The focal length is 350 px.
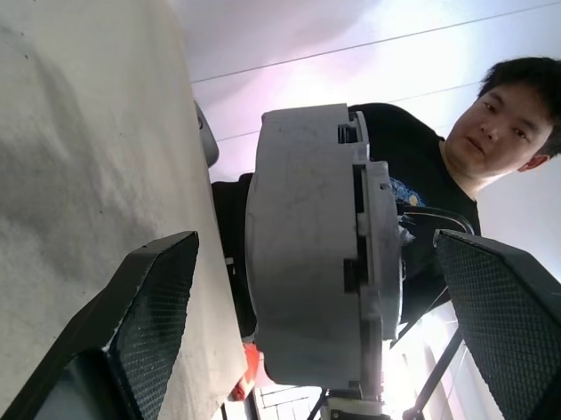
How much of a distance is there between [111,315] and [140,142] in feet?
1.07

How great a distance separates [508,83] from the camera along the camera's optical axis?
770mm

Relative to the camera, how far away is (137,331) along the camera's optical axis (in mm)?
65

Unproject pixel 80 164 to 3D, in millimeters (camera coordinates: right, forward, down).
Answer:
(-125, 219, -28)

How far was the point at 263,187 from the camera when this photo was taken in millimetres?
101

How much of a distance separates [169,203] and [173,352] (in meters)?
0.33

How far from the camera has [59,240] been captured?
0.18m

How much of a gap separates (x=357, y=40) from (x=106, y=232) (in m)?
0.97

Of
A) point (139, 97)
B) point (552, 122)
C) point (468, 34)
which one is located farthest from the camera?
point (468, 34)

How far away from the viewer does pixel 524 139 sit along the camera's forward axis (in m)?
0.75

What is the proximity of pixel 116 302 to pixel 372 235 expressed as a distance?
2.40 inches

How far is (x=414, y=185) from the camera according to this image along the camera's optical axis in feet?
2.73

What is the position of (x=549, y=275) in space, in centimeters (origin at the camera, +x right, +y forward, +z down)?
(5.5, 7.1, 1.4)

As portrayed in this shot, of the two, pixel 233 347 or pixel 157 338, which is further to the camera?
pixel 233 347

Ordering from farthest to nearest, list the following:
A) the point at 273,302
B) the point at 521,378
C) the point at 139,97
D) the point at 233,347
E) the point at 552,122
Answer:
1. the point at 552,122
2. the point at 233,347
3. the point at 139,97
4. the point at 273,302
5. the point at 521,378

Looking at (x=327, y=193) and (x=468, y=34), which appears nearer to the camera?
(x=327, y=193)

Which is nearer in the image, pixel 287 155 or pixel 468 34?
pixel 287 155

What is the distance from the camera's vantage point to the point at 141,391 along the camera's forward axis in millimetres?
67

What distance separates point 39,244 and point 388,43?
1.05m

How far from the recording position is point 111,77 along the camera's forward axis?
31.8 cm

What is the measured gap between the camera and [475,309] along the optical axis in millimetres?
85

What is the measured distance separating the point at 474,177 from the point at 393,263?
33.03 inches

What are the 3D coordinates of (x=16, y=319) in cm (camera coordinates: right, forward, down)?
(-10.5, 13.7, 4.3)
